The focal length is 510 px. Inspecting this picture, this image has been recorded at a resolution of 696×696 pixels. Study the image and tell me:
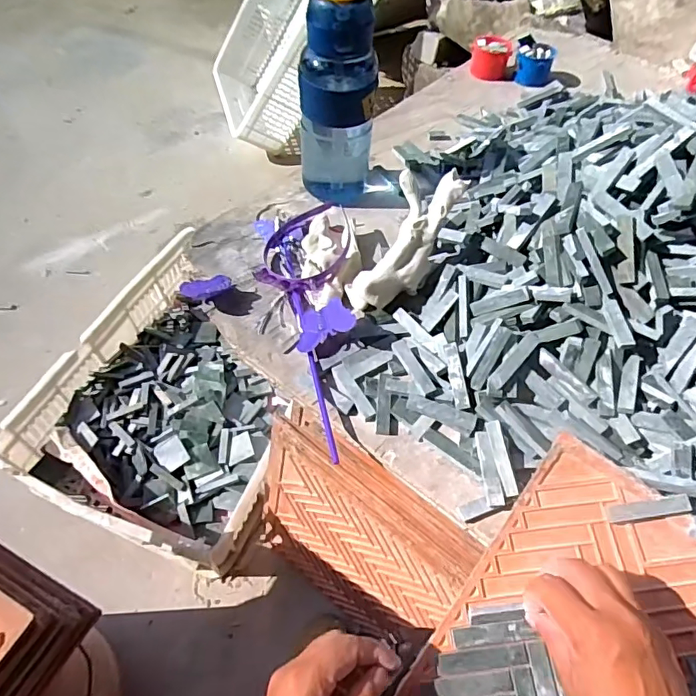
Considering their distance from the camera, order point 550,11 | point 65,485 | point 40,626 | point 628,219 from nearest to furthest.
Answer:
point 40,626 → point 628,219 → point 65,485 → point 550,11

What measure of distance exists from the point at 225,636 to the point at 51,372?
1.630ft

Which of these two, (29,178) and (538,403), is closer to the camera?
(538,403)

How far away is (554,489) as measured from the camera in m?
0.418

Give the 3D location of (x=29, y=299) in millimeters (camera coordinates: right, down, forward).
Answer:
(-626, -95, 1006)

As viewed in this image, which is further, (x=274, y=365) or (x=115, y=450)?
(x=115, y=450)

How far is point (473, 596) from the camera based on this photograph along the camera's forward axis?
0.385 meters

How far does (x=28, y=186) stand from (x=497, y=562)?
127.5 centimetres

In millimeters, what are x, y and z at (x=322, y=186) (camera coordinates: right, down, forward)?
(-32, -207, 655)

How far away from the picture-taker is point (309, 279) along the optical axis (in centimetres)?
53.9

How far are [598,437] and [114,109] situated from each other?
148.7 cm

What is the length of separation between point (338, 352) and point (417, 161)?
0.330 meters

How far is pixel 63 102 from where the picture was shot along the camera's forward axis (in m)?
1.384

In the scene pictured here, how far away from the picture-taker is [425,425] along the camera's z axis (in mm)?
471

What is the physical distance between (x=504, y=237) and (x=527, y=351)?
0.126m

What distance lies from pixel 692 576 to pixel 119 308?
88.6 cm

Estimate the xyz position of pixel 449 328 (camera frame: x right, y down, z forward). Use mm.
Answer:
(102, -19, 513)

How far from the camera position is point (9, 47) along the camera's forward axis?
1.506 metres

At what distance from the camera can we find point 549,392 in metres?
0.462

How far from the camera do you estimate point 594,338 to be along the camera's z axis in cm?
46.1

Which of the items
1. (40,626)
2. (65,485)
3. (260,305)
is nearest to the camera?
(40,626)

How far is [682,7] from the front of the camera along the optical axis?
0.848m

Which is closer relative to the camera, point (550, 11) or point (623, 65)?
point (623, 65)
